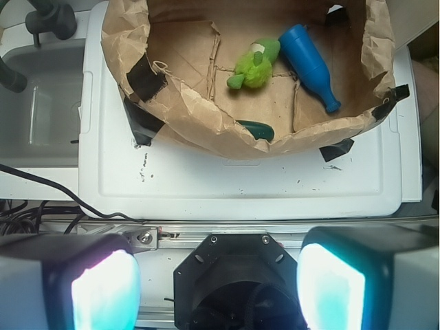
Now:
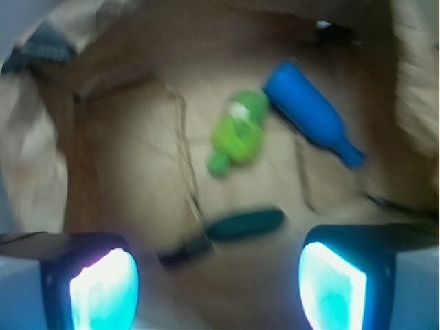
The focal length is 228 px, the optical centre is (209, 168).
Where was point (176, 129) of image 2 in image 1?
[210, 56]
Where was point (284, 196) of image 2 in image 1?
[276, 122]
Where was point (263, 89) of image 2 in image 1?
[279, 38]
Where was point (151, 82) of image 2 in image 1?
[201, 21]
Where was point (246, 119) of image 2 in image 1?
[262, 52]
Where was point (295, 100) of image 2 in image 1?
[299, 50]
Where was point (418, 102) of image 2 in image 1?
[370, 43]
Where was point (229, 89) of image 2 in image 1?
[254, 39]
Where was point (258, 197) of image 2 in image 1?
[257, 118]
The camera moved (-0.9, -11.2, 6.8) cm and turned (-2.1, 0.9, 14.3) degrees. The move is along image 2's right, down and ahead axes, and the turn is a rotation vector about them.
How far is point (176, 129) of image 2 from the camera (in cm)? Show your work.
Match in image 1: (210, 56)
Lens distortion: small
With the camera's turn undone = (210, 56) rotated by (2.1, -0.9, -14.3) degrees = (177, 49)
Shift in y = 49 - 129 = -80 px
Pixels from centre = 49 - 168 = -119 px
Depth = (focal length * move down - pixels from centre * move ahead) / shift = (228 * (-11.2) - (-119) * 6.8) / (-80) = (-2553.6 - (-809.2)) / (-80) = -1744.4 / (-80) = 21.8 cm
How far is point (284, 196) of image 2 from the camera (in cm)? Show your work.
Match in image 1: (276, 122)
Lens distortion: small
With the camera's turn undone = (276, 122) rotated by (2.1, -0.9, -14.3) degrees = (258, 99)
Shift in y = 99 - 196 = -97 px
Pixels from centre = 99 - 168 = -69 px
Depth = (focal length * move down - pixels from centre * move ahead) / shift = (228 * (-11.2) - (-69) * 6.8) / (-97) = (-2553.6 - (-469.2)) / (-97) = -2084.4 / (-97) = 21.5 cm
